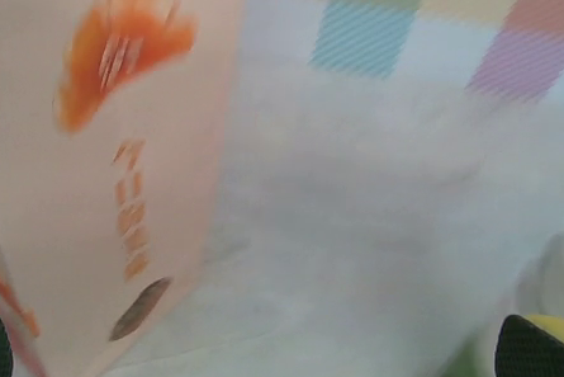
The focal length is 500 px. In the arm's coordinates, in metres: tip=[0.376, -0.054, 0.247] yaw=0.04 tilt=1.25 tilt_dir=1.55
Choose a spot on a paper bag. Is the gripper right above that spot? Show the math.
Paper bag: at (66, 140)
Where the gripper would land: below the picture
Offset right in the picture ≈ -0.055 m
Offset up in the picture ≈ 0.076 m
Picture right, in the arm's axes = (cos(yaw), sin(yaw)) = (cos(0.04), sin(0.04)) = (0.999, 0.040)
Picture up, in the arm's axes = (-sin(yaw), cos(yaw)) = (-0.040, 0.999)
Move = offset right * picture right + offset up * picture up = -0.055 * (0.999, 0.040) + 0.076 * (-0.040, 0.999) = (-0.058, 0.074) m
Target = tip + move = (0.376, -0.054) + (-0.058, 0.074) = (0.318, 0.020) m
Distance to move = sqrt((-0.058)^2 + 0.074^2) = 0.094 m
Lined up (within 0.02 m)? 0.094 >= 0.02, so no
